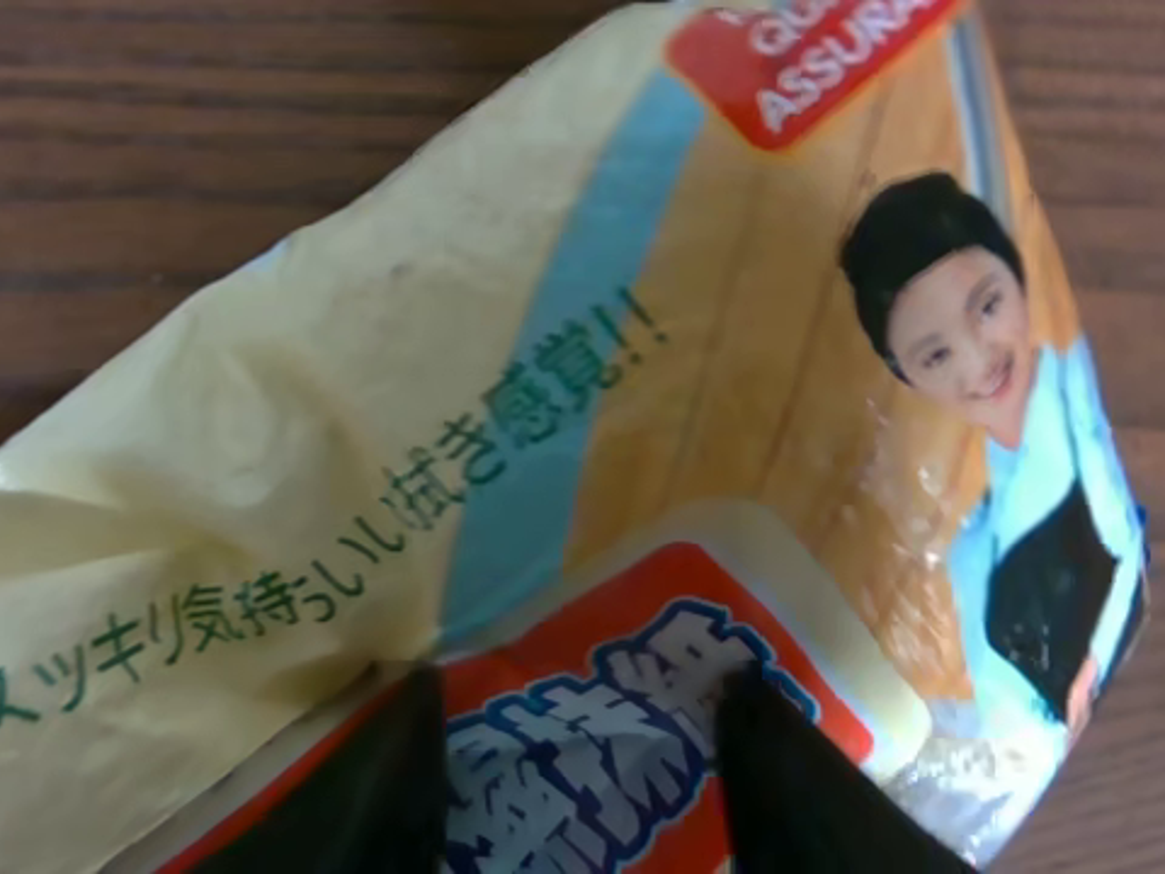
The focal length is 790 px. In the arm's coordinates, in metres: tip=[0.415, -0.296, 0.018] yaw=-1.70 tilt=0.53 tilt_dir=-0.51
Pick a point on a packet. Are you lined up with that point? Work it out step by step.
Packet: at (629, 423)
Going straight down, the gripper lands at: (565, 717)
Error right in the picture ≈ 0.004 m
Error up in the picture ≈ 0.035 m
Picture right, in the arm's axes = (cos(yaw), sin(yaw)) = (cos(-1.70), sin(-1.70)) = (-0.129, -0.992)
Picture up, in the arm's axes = (-sin(yaw), cos(yaw)) = (0.992, -0.129)
Move = error right × picture right + error up × picture up = 0.004 × (-0.129, -0.992) + 0.035 × (0.992, -0.129) = (0.034, -0.008) m
New position = tip + move = (0.415, -0.296) + (0.034, -0.008) = (0.449, -0.304) m
Distance to move = √(0.034² + (-0.008)²) = 0.035 m
Lined up (within 0.02 m)? 0.035 ≥ 0.02, so no
